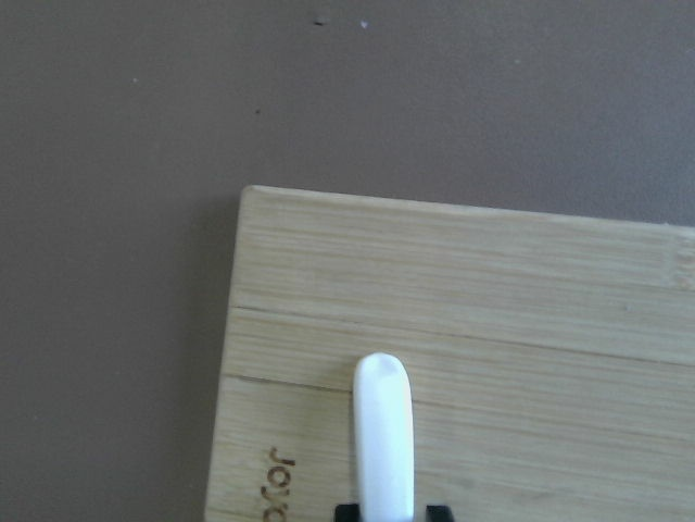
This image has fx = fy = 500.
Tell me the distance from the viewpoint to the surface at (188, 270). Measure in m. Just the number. 0.19
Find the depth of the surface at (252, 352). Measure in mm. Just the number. 165
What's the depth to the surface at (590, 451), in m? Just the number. 0.15
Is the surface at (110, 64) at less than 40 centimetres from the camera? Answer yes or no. yes
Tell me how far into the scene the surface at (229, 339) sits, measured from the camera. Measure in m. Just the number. 0.17
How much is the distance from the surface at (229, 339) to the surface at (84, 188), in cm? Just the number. 9
